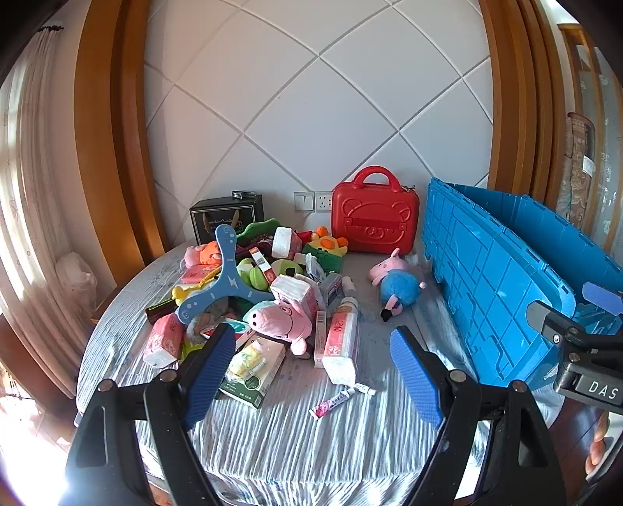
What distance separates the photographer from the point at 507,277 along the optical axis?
26.7 cm

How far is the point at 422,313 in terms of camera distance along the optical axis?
0.481 m

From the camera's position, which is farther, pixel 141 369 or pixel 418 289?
pixel 418 289

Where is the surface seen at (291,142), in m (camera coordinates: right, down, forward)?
(-0.067, -0.421, 0.759)

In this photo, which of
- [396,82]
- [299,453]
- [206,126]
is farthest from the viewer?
[206,126]

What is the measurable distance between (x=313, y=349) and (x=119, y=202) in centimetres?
84.3

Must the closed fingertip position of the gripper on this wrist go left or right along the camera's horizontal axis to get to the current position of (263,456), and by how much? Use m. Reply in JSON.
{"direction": "left", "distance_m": 0.064}

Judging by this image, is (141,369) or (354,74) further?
(354,74)

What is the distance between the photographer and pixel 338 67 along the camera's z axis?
60.2 centimetres

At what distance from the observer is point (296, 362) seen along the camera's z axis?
1.269 ft

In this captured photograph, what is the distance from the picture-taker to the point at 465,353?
0.381 meters

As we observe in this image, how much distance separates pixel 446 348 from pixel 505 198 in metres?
0.561

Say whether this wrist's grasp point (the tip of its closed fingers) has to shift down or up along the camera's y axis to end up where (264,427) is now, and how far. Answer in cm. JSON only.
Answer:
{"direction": "down", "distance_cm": 20.3}

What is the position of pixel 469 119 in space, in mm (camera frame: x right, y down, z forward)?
(599, -542, 632)

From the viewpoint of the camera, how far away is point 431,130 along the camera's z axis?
0.683 m

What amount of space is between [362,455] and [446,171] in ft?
2.981

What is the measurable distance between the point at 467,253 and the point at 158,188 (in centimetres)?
96.3

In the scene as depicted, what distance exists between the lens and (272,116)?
713 millimetres

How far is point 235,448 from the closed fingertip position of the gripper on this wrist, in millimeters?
275

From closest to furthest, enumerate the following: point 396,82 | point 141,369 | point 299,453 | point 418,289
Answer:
1. point 299,453
2. point 141,369
3. point 418,289
4. point 396,82

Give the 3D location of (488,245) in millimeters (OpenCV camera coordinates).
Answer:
(300, -31, 323)

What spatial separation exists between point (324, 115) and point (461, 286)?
2.201 ft

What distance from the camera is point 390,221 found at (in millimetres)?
683

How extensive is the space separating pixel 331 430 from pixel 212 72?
1.056m

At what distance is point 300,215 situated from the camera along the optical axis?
2.926ft

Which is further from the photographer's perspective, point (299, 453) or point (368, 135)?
point (368, 135)

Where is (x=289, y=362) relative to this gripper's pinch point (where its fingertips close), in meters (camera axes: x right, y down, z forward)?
(-0.037, 0.135, 0.257)
